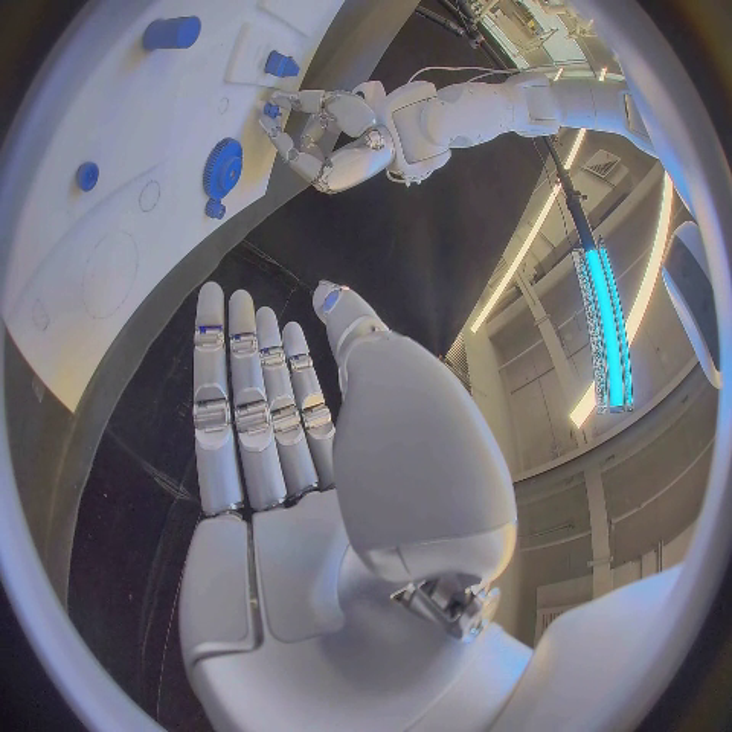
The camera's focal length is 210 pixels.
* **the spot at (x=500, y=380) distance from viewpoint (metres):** 2.26
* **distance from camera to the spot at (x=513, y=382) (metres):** 2.24
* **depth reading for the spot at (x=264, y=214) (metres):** 0.37
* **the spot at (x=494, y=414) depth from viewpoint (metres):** 1.83
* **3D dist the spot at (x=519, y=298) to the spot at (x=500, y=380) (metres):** 1.00
